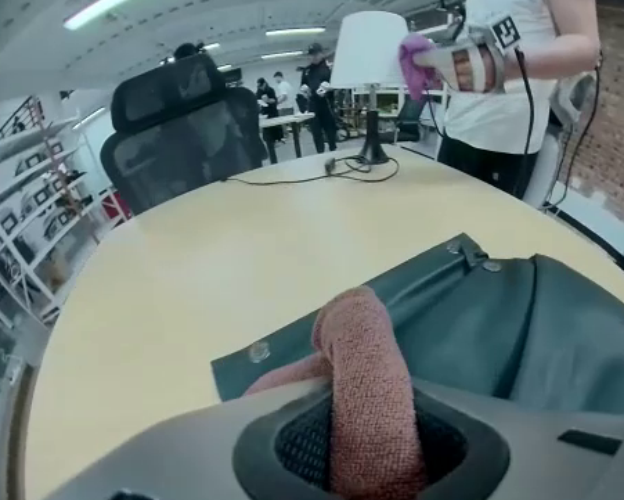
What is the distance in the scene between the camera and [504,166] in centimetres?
43.9

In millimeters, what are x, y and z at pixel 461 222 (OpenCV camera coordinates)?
(232, -50, 276)

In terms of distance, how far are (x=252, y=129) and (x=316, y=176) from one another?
35.1cm

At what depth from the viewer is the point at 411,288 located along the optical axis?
180 mm

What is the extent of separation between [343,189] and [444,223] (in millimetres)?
220

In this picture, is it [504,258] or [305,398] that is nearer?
[305,398]

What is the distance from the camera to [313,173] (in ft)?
1.746

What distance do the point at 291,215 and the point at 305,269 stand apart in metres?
0.146

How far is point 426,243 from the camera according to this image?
0.827ft

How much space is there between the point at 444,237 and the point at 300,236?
21.0 centimetres

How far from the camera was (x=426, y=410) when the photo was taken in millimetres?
54

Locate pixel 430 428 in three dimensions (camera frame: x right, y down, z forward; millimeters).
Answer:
(38, 62, 49)

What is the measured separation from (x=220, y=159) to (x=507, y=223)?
790 millimetres

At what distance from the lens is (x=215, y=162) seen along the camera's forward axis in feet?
2.193

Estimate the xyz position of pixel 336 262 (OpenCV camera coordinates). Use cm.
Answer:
(3.0, 1.5, 25.5)

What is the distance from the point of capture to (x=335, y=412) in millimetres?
67

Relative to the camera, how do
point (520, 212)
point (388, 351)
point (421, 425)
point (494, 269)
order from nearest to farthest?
point (421, 425) → point (388, 351) → point (494, 269) → point (520, 212)

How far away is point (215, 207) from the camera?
48.2cm

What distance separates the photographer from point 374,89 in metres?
0.447

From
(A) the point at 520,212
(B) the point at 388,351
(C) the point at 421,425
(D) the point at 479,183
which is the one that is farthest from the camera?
(D) the point at 479,183

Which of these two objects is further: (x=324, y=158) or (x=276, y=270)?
(x=324, y=158)

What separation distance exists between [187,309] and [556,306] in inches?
14.85

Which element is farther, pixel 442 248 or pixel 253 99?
pixel 253 99
